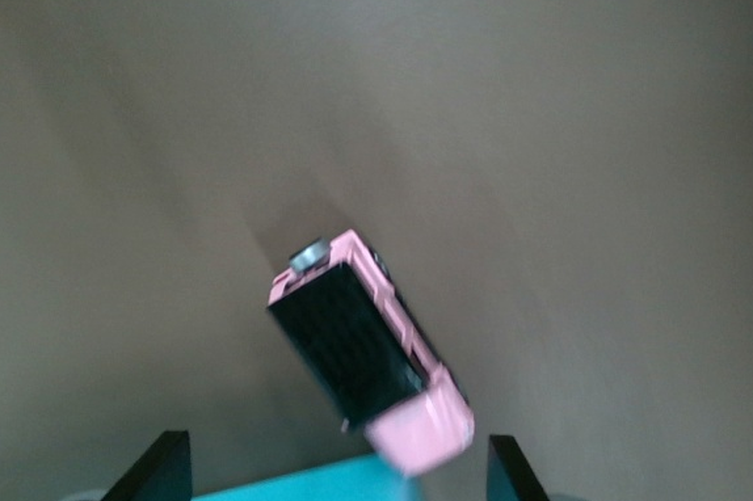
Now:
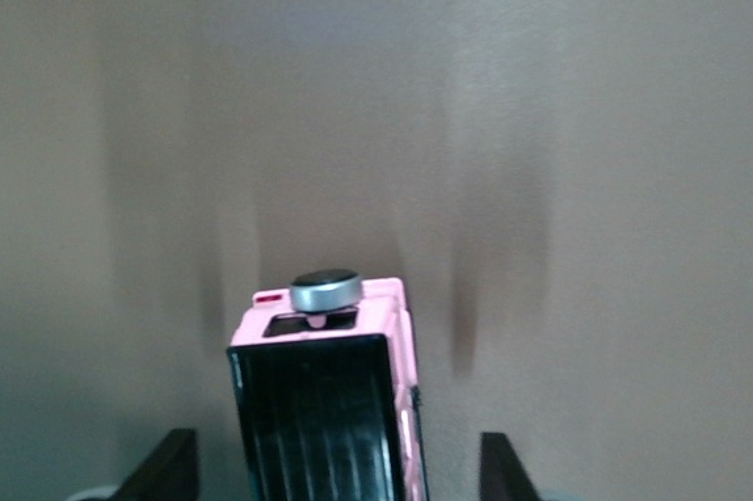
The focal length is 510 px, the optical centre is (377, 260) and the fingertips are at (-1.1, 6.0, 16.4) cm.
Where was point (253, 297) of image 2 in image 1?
[273, 281]
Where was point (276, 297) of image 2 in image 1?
[285, 275]
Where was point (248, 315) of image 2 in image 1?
[272, 291]
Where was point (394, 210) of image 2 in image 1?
[320, 178]
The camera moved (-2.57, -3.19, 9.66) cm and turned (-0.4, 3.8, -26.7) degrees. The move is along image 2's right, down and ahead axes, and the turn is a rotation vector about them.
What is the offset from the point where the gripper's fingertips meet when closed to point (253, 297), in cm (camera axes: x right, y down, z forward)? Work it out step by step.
Same point in image 1: (273, 281)
Lens distortion: small
Corrected for the turn = (273, 281) rotated by (0.4, -3.8, 26.7) degrees = (241, 220)
Disparity in y = 220 - 297 = -77 px
Pixels from centre = 220 - 260 = -40 px
Depth = (focal length * move down - pixels from centre * move ahead) / disparity = (510 * (-3.19) - (-40) * 9.66) / (-77) = (-1626.9 - (-386.4)) / (-77) = -1240.5 / (-77) = 16.1 cm
Right of the camera = (x - centre x) * depth / focal length = (253 - 377) * 16.1 / 510 = -3.9 cm
Down from the camera = (y - centre y) * depth / focal length = (297 - 260) * 16.1 / 510 = 1.2 cm
From the fingertips = (right, down, depth) - fingertips = (-3.9, 1.2, 16.1) - (-1.1, 6.0, 16.4) = (-2.8, -4.8, -0.3) cm
If I closed now, would that point be between the fingertips? no
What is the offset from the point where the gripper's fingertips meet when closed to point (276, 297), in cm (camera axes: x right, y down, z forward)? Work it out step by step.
Same point in image 1: (285, 275)
Lens distortion: small
Corrected for the turn = (285, 275) rotated by (0.4, -3.8, 26.7) degrees = (255, 220)
Disparity in y = 220 - 297 = -77 px
Pixels from centre = 220 - 260 = -40 px
Depth = (focal length * move down - pixels from centre * move ahead) / disparity = (510 * (-3.19) - (-40) * 9.66) / (-77) = (-1626.9 - (-386.4)) / (-77) = -1240.5 / (-77) = 16.1 cm
Right of the camera = (x - centre x) * depth / focal length = (276 - 377) * 16.1 / 510 = -3.2 cm
Down from the camera = (y - centre y) * depth / focal length = (297 - 260) * 16.1 / 510 = 1.2 cm
From the fingertips = (right, down, depth) - fingertips = (-3.2, 1.2, 16.1) - (-1.1, 6.0, 16.4) = (-2.1, -4.8, -0.3) cm
If I closed now, would that point be between the fingertips? no
